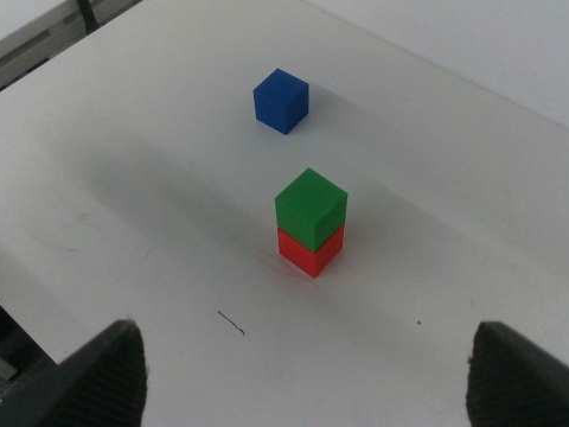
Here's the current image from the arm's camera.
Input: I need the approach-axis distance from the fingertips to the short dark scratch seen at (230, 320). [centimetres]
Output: Still 36.9 cm.
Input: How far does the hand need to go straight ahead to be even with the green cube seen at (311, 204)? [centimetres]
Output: Close to 36.0 cm.
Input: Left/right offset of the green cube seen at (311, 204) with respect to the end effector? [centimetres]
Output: For the green cube seen at (311, 204): 1.9 cm to the right.
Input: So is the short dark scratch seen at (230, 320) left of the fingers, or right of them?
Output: left
